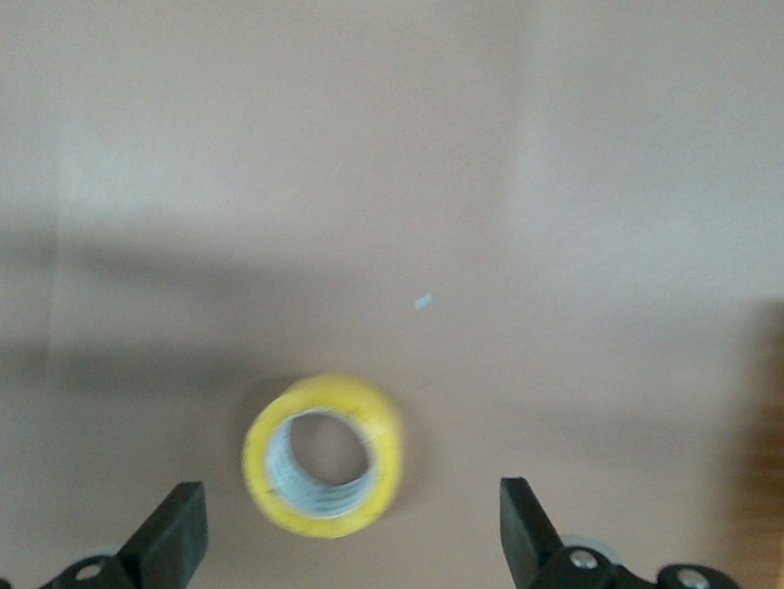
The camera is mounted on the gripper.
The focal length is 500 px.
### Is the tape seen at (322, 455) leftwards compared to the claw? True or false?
true

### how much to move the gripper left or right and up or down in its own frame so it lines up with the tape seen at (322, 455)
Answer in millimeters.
40 mm to the left / 89 mm down

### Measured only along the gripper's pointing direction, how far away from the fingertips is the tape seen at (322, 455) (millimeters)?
233 mm

